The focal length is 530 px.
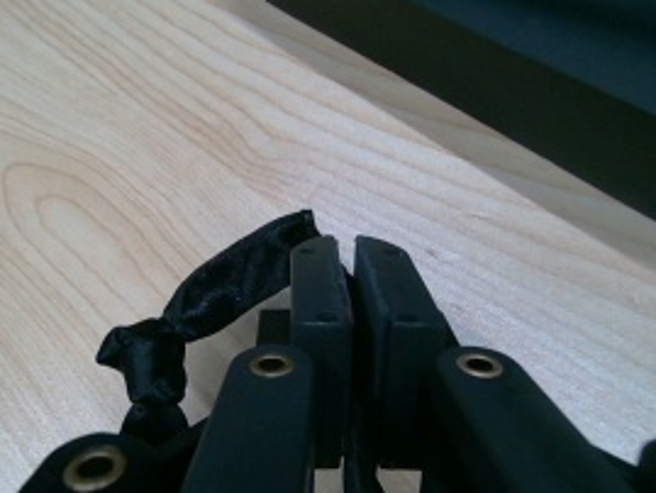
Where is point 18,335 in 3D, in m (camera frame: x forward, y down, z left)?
(0.139, 0.024, 0.085)

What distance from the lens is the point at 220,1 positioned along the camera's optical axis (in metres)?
0.209

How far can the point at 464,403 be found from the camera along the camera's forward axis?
64 mm

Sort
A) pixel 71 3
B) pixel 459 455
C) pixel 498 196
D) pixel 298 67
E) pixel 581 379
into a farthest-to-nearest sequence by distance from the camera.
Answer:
pixel 71 3 > pixel 298 67 > pixel 498 196 > pixel 581 379 > pixel 459 455

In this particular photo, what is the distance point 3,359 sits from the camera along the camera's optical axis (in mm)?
136

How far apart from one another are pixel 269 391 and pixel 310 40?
0.155 m

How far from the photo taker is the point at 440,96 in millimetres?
167

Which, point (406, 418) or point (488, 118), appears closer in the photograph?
point (406, 418)

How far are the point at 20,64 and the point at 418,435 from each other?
0.682ft

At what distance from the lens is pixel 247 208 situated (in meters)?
0.154

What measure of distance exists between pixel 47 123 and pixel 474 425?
18.0cm

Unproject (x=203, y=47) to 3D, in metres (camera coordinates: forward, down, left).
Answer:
(0.195, -0.073, 0.046)

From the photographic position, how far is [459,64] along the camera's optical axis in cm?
15.1

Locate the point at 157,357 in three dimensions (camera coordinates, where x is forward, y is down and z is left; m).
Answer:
(0.093, 0.020, 0.031)

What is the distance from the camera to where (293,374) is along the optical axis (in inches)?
2.71

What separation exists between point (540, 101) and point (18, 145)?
16.6 centimetres

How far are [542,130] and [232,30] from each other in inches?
4.64

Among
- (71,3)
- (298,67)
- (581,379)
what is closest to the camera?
(581,379)

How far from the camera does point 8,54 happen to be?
208 mm

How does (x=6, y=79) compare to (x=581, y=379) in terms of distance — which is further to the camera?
(x=6, y=79)

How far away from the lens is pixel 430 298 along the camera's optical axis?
0.274 ft

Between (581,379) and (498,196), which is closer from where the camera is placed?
(581,379)
